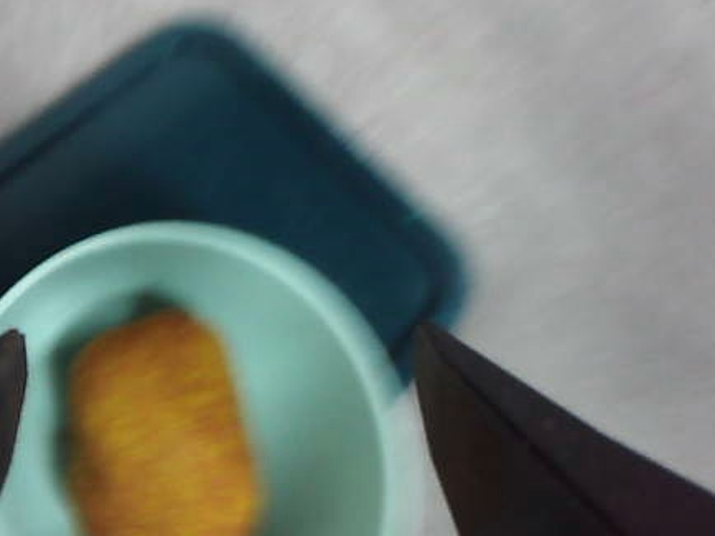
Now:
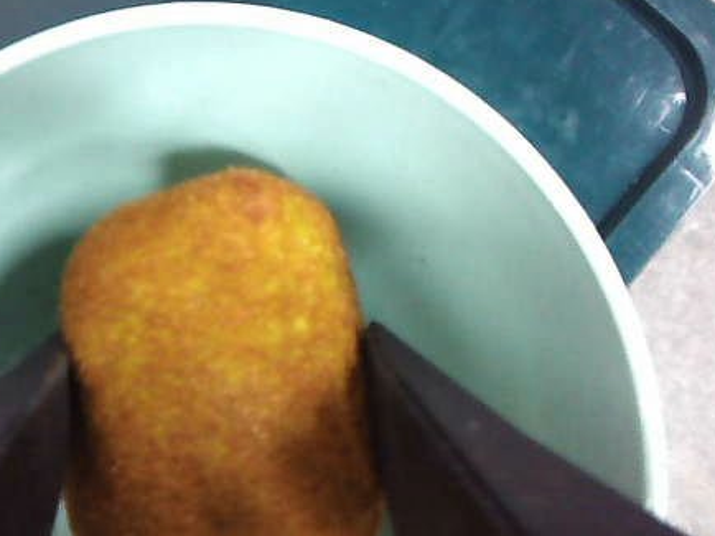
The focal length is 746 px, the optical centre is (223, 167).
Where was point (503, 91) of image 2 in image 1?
[325, 278]
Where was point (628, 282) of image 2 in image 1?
[392, 398]
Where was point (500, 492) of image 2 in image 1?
on the gripper
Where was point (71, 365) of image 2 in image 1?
on the gripper
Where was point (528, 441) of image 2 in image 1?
on the gripper
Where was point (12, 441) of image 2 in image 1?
on the gripper
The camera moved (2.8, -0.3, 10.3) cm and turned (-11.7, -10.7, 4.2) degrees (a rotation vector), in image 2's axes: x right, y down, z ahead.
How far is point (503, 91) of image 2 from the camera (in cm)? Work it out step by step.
In image 1: (325, 278)
Lens distortion: small
Corrected for the turn = (325, 278) rotated by (11.7, 10.7, -4.2) degrees = (474, 113)
Shift in x = 474 - 503 = -29 px
Pixels from centre = 474 - 223 = 251 px
Depth = (focal length * move right - pixels from centre * move ahead) / shift = (746 * 2.8 - 251 * 10.3) / (-29) = (2088.8 - 2585.3) / (-29) = -496.5 / (-29) = 17.1 cm
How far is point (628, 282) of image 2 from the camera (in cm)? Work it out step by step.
In image 1: (392, 398)
Lens distortion: small
Corrected for the turn = (392, 398) rotated by (11.7, 10.7, -4.2) degrees = (548, 230)
Shift in x = 548 - 628 = -80 px
Pixels from centre = 548 - 223 = 325 px
Depth = (focal length * move right - pixels from centre * move ahead) / shift = (746 * 2.8 - 325 * 10.3) / (-80) = (2088.8 - 3347.5) / (-80) = -1258.7 / (-80) = 15.7 cm
